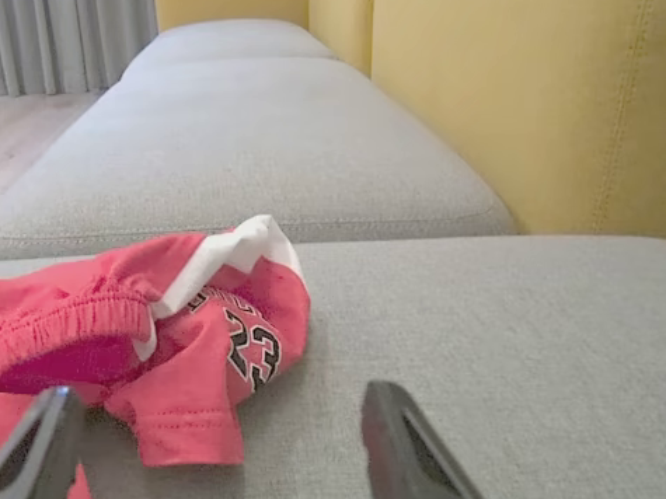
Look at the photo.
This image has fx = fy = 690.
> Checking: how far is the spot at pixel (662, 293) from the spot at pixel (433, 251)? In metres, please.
0.135 metres
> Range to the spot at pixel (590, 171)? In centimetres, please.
68.1 centimetres
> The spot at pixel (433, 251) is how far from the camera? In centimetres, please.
48.8 centimetres
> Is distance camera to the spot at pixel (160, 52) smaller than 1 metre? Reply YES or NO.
NO
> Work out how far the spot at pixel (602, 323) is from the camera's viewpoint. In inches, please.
15.3 inches
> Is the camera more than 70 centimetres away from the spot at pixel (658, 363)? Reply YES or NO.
NO
